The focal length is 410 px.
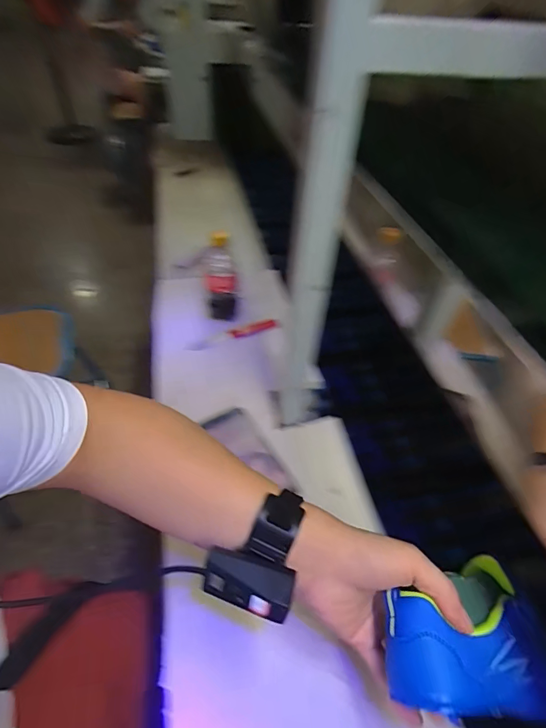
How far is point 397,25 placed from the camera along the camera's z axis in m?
0.28

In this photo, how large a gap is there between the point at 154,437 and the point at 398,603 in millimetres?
239

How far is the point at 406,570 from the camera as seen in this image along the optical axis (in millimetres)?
321

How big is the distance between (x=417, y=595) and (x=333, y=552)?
0.231 ft

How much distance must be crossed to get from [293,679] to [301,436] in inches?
10.50

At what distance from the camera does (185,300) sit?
0.76 meters

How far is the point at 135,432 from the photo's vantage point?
0.35 metres

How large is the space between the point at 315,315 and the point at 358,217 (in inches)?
11.85

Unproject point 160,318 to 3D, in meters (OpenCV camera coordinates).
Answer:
(-0.196, -0.078, 0.707)

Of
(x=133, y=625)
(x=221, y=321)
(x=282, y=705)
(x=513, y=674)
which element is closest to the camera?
(x=513, y=674)

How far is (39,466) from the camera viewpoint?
30.0 cm

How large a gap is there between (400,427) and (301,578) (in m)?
0.41

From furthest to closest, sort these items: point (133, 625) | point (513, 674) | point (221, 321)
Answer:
point (221, 321) > point (133, 625) > point (513, 674)

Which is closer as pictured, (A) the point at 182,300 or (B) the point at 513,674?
(B) the point at 513,674

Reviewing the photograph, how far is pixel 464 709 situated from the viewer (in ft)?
0.91

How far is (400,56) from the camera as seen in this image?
0.29m

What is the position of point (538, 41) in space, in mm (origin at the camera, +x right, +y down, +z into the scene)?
(203, -246, 310)

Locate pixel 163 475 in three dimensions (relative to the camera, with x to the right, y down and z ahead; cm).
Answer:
(-9.1, 9.3, 34.0)

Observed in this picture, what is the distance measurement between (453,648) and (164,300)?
25.66 inches

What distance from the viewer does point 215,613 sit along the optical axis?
41.7 centimetres

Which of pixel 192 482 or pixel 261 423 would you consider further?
pixel 261 423

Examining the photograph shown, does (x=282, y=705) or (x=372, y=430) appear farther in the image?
(x=372, y=430)

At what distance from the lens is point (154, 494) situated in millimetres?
337
